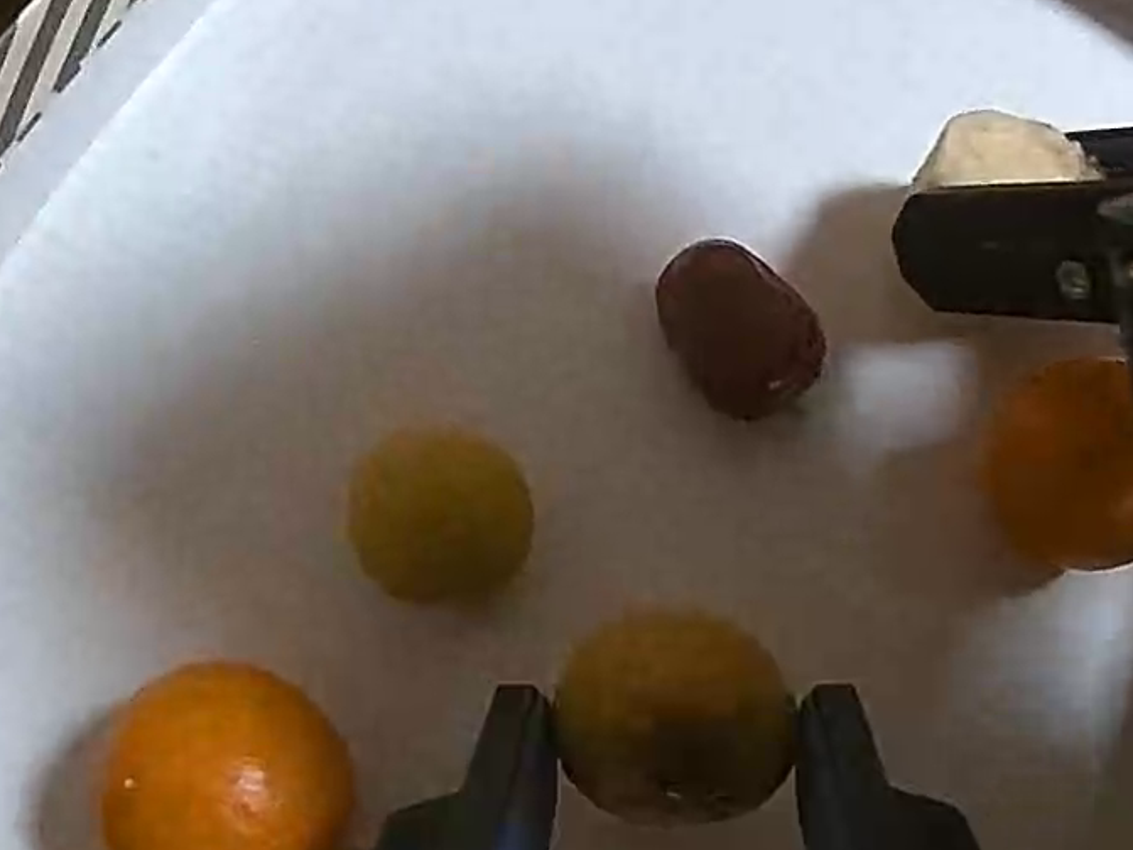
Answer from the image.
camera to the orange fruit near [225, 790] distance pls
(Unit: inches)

4.1

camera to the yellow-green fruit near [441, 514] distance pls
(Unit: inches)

5.0

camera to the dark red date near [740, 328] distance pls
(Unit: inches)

5.8

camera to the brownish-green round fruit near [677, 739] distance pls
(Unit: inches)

4.3

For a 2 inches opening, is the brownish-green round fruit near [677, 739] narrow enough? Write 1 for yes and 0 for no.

1

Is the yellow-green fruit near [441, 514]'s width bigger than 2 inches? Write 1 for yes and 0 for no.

0

